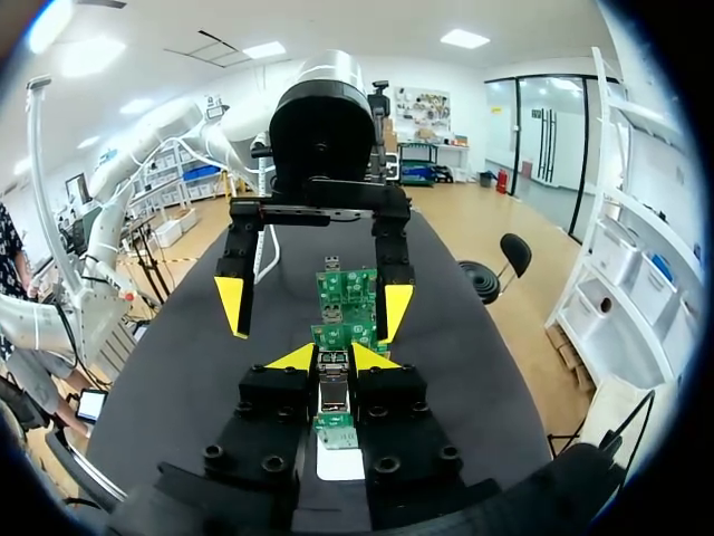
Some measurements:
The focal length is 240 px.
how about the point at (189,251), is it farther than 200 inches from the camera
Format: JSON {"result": false}
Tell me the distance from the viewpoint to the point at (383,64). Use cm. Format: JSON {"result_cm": 282.1}
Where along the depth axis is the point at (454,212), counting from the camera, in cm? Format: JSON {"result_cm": 263.8}
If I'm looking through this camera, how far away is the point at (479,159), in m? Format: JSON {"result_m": 3.737}
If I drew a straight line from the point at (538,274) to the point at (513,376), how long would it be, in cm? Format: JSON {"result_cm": 195.6}
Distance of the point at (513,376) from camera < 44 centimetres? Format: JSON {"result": true}
